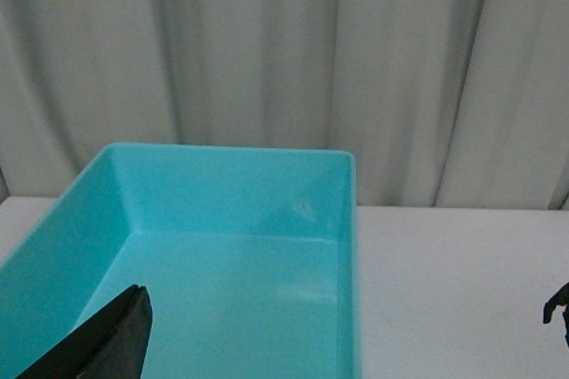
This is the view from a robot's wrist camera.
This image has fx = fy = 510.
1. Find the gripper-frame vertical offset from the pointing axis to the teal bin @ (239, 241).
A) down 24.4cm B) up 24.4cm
A)
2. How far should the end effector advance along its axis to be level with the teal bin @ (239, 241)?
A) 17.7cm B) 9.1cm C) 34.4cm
C)
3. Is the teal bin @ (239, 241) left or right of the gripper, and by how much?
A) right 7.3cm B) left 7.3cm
B)
